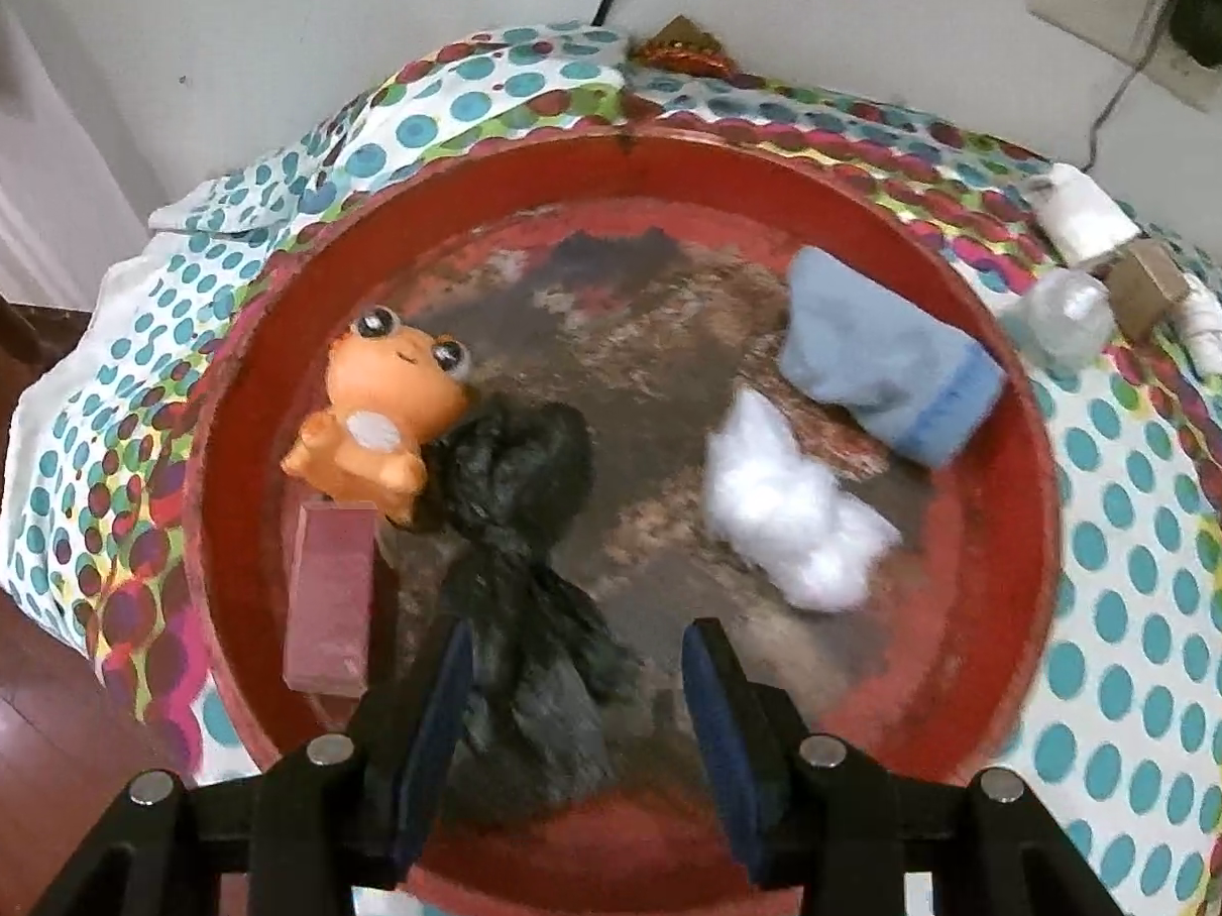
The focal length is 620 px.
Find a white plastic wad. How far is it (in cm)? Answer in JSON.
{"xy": [788, 517], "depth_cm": 18.0}
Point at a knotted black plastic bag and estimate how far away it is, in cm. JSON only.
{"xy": [516, 496], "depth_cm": 19.5}
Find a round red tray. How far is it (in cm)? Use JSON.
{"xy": [1030, 476], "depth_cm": 18.4}
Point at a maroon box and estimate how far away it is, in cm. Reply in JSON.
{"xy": [329, 597], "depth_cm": 18.0}
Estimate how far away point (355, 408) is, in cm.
19.8
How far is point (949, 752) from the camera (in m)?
0.151
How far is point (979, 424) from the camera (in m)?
0.214
